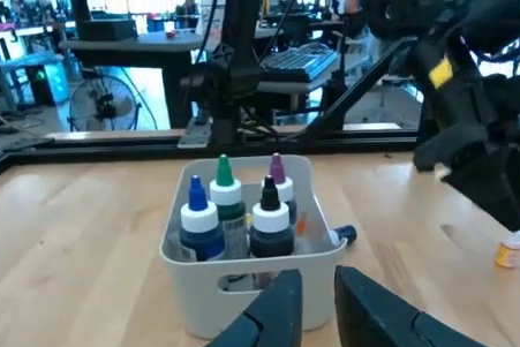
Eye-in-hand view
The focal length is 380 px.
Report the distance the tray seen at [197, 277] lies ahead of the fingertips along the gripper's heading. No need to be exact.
Still 0.13 metres.

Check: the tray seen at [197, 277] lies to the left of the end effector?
Yep

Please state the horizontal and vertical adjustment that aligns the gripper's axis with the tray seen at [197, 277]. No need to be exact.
Shift 0.07 metres left and 0.07 metres down.

